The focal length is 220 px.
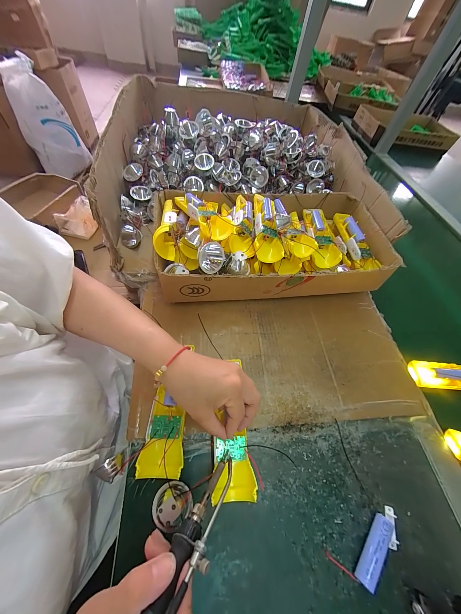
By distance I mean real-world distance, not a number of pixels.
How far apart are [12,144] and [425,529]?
5.608ft

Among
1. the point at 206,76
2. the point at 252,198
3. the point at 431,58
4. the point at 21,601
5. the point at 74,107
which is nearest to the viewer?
the point at 21,601

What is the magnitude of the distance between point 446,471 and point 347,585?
7.11 inches

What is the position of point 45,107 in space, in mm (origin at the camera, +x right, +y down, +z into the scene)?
(-786, -848, 917)

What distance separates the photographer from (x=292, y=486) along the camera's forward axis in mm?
264

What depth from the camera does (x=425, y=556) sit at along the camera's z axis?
23.1 centimetres

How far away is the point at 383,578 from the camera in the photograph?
221 millimetres

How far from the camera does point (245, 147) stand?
0.474 meters

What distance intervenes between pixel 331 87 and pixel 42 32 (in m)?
1.530

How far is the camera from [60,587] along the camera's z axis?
0.178 metres

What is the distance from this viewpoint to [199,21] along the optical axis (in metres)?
0.865

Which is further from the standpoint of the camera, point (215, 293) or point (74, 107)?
point (74, 107)

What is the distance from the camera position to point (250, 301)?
1.306 feet

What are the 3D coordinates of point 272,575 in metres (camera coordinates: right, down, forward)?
(0.043, 0.277, 0.223)

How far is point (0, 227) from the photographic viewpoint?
0.613ft

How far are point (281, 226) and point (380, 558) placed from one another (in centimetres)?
42.4

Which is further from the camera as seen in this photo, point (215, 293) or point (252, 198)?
point (252, 198)

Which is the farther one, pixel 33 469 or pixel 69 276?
pixel 69 276

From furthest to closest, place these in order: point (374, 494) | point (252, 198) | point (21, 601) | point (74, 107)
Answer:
point (74, 107) > point (252, 198) > point (374, 494) > point (21, 601)

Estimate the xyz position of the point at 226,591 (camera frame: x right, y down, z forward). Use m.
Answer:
(-0.004, 0.285, 0.216)

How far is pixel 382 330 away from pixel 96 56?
2.456 meters

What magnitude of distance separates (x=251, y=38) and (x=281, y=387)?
1268 mm

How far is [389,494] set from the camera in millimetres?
261
